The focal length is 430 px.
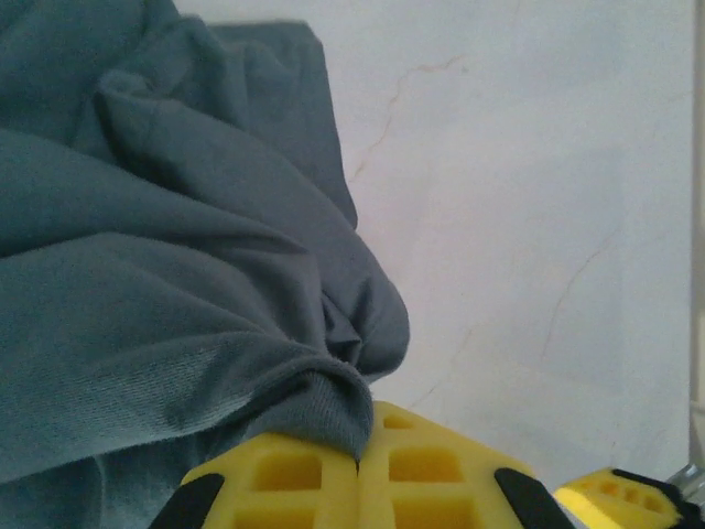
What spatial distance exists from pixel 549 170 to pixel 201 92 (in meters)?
0.32

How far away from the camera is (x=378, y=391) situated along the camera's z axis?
31.1 centimetres

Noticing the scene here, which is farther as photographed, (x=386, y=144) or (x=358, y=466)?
(x=386, y=144)

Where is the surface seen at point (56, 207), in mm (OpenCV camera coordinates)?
(-124, -23, 179)

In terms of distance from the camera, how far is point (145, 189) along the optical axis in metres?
0.20

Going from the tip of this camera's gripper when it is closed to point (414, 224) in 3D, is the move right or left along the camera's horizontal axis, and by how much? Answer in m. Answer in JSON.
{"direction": "right", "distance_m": 0.044}

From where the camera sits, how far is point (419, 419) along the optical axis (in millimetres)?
81

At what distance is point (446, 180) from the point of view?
33.6 centimetres

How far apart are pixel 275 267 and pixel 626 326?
448 mm

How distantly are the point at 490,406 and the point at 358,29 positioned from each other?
317 millimetres

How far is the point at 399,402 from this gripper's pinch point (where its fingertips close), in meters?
0.24

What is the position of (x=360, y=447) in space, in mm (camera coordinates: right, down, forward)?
(1, 30, 70)

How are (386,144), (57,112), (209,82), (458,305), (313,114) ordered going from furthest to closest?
(458,305), (386,144), (313,114), (209,82), (57,112)

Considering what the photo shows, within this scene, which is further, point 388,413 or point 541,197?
point 541,197

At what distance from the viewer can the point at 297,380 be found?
0.08 meters

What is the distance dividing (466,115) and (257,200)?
200mm

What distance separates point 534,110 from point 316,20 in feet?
0.72

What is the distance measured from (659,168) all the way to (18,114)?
0.61 meters

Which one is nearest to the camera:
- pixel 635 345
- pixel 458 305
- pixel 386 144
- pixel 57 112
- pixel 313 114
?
pixel 57 112

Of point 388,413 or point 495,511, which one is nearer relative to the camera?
point 495,511

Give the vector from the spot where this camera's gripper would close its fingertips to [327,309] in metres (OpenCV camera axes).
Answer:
(-0.016, -0.009, 0.159)

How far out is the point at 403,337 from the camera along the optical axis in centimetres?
30.3

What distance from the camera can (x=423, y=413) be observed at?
33.6cm

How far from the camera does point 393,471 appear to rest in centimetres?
7.0

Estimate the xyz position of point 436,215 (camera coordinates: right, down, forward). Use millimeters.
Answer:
(64, -37, 332)

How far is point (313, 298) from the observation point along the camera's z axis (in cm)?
22.9

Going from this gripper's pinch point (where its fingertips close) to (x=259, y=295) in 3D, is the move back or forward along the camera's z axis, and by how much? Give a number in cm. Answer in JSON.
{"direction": "forward", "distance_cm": 11.8}
